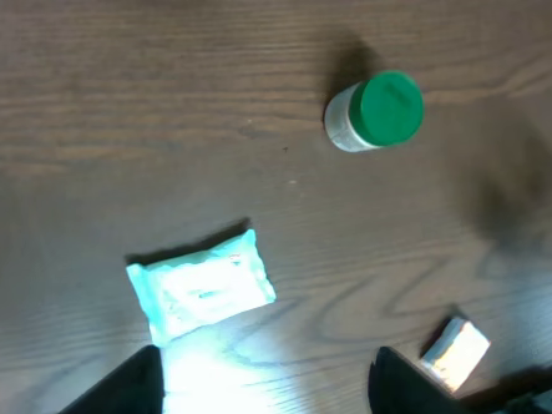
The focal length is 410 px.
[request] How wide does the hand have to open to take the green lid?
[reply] 7.1 cm.
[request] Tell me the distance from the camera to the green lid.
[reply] 36.7 cm.
